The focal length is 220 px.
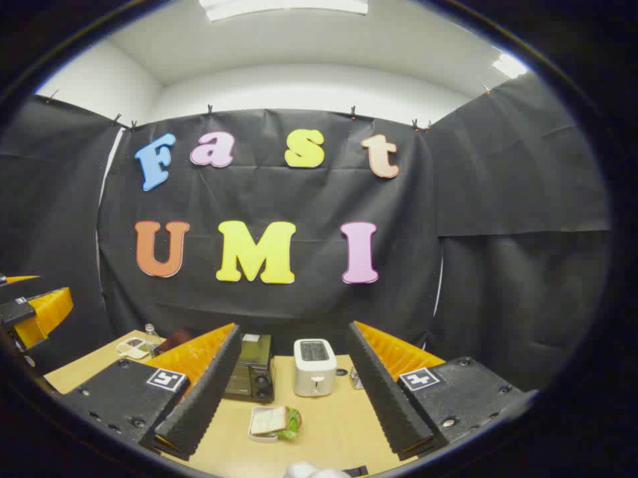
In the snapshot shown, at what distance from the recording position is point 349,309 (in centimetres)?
91.1

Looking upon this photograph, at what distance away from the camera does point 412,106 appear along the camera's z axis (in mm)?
1165

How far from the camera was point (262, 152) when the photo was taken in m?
0.95

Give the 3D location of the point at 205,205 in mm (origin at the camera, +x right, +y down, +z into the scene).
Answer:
(-524, -184, 893)

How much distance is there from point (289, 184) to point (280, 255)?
1.216 feet

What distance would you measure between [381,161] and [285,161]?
0.49 metres

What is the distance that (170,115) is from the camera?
0.92 m

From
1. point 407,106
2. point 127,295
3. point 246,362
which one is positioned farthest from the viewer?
point 407,106

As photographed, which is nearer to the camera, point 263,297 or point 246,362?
point 246,362

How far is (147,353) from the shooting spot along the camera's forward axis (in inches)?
20.77

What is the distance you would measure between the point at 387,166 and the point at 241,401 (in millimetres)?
1276

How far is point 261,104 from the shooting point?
102.9 cm

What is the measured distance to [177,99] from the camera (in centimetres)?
94.9

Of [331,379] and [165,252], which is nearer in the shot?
[331,379]

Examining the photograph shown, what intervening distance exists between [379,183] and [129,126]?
1608 mm

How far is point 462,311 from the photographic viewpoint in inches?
30.16

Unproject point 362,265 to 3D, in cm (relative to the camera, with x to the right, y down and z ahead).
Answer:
(19.6, 13.1, 93.8)
